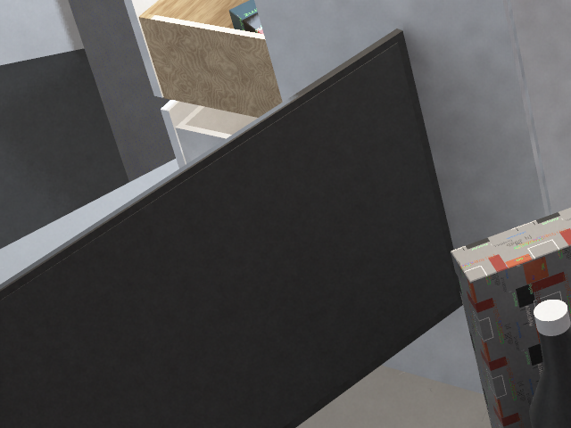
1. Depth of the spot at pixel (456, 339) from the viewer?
That's 2.19 m.
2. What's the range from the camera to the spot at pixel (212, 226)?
1.88 m.
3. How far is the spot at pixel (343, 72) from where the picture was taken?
Somewhere near 1.92 m.
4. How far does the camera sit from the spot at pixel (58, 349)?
The camera is 1.82 m from the spot at pixel (58, 349).
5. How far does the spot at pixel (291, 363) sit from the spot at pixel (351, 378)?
That's roughly 0.09 m.
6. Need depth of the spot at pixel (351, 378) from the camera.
Looks like 2.07 m.
